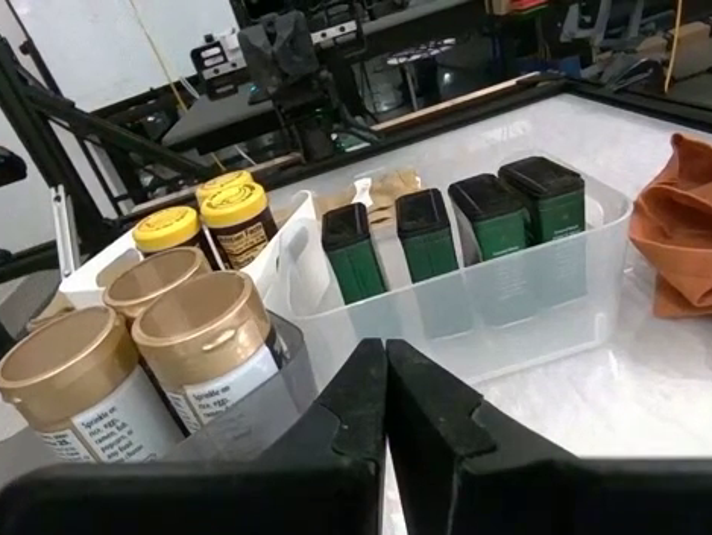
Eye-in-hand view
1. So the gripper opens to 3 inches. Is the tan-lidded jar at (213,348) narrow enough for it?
yes
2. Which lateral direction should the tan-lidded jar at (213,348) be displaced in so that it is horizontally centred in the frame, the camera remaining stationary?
right
